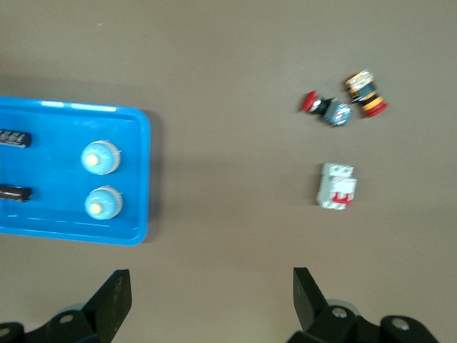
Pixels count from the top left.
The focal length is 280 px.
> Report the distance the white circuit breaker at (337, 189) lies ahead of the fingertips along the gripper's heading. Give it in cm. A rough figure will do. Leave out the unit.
30
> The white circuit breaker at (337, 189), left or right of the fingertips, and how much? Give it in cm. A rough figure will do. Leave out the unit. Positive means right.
19
